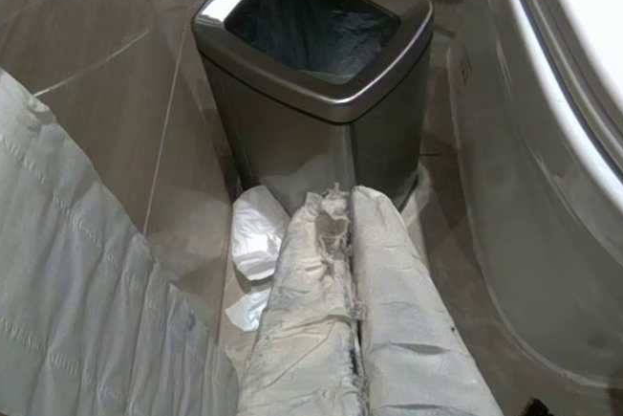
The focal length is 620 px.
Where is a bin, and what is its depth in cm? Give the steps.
Pixel: (309, 27)
Edges: (205, 69), (425, 90)
Apparent span = √((425 - 205)² + (90 - 69)²) = 221 px
True span ≈ 24.2 cm
Depth = focal length · true span / apparent span = 620 · 24.2 / 221 = 67.9 cm
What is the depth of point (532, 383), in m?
0.709
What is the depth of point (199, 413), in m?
0.374
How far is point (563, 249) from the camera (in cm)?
48.1
